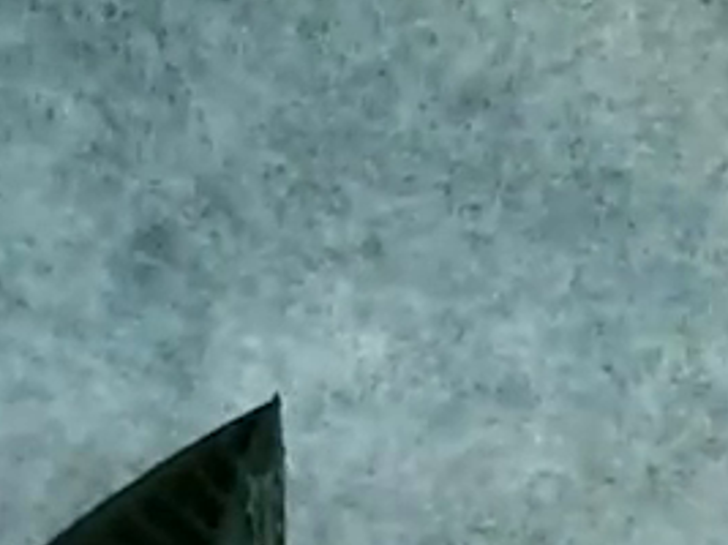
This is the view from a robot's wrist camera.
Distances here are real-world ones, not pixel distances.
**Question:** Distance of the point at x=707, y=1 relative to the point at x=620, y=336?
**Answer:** Approximately 4 cm.

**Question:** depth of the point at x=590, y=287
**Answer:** Approximately 14 cm.

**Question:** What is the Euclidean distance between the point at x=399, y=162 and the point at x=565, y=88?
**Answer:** Approximately 2 cm.

